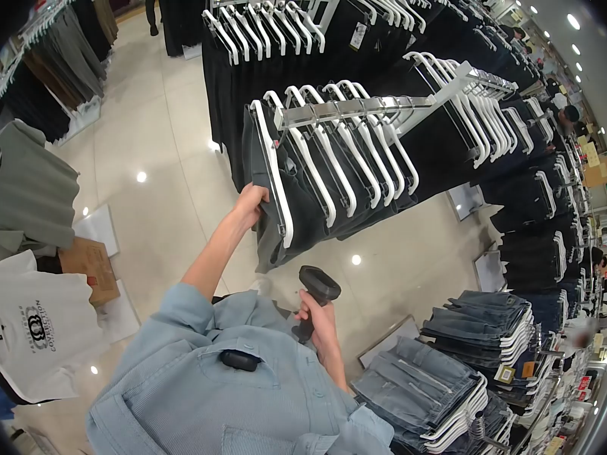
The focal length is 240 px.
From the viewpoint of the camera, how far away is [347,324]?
162.6cm

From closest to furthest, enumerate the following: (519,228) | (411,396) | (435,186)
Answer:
(435,186), (411,396), (519,228)

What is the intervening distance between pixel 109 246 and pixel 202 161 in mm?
979

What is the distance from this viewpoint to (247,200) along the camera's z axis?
0.467 m

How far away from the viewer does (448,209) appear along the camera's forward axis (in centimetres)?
214.8

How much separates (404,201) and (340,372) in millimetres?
450

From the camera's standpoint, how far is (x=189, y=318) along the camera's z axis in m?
0.349

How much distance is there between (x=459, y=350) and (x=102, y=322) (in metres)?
2.280

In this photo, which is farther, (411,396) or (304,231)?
(411,396)

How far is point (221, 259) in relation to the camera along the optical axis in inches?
17.23

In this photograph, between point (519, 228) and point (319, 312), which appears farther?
point (519, 228)

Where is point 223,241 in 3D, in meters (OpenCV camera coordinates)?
(-0.158, 0.026, 0.442)

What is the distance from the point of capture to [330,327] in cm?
43.9

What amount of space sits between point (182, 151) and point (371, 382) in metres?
1.961

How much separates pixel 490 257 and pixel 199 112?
3.303 meters

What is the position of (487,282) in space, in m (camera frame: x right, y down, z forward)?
(2.020, 0.584, 1.926)

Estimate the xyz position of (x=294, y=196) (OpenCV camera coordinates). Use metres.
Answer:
(-0.021, -0.075, 0.565)

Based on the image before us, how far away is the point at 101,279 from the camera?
40.11 inches

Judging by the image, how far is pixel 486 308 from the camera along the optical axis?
0.917 m

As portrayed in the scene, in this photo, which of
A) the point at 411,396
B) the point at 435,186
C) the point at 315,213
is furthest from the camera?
the point at 411,396

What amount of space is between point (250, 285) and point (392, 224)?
51.70 inches

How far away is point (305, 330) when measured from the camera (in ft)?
1.589

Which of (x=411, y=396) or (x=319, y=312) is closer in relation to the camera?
(x=319, y=312)
